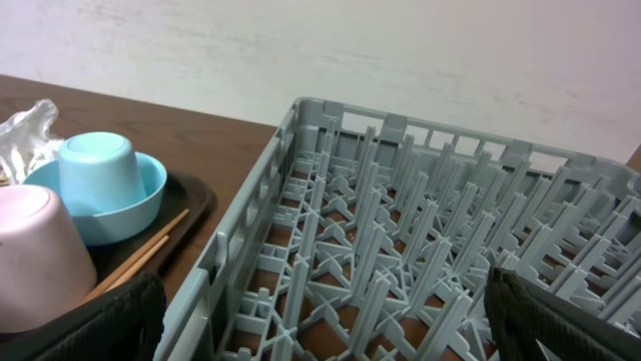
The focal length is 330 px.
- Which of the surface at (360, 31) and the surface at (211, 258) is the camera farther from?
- the surface at (360, 31)
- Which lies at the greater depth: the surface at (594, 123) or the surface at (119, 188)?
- the surface at (594, 123)
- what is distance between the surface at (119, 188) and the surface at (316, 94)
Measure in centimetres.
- 37.5 centimeters
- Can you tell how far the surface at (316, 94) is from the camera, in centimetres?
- 57.8 centimeters
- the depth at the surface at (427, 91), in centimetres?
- 56.1 centimeters
